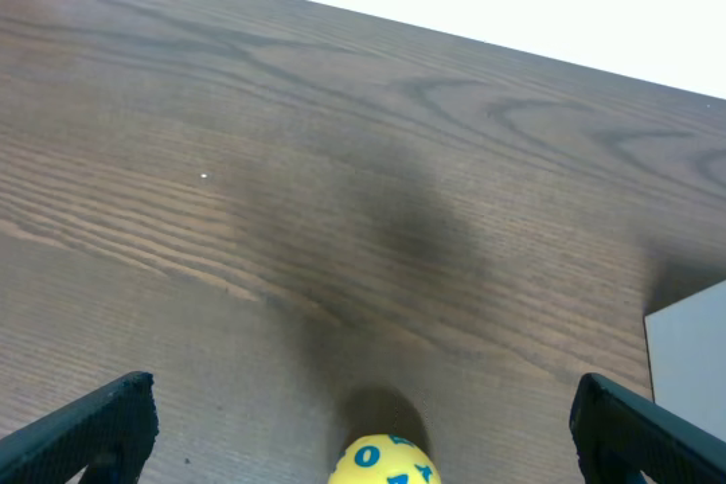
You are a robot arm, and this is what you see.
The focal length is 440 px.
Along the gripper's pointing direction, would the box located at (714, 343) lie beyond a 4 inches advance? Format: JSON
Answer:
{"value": true}
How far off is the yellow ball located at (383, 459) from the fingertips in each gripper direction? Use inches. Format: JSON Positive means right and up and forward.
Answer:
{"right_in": 0.5, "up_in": -5.4, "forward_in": 3.5}
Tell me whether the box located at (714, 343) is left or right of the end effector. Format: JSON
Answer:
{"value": "right"}
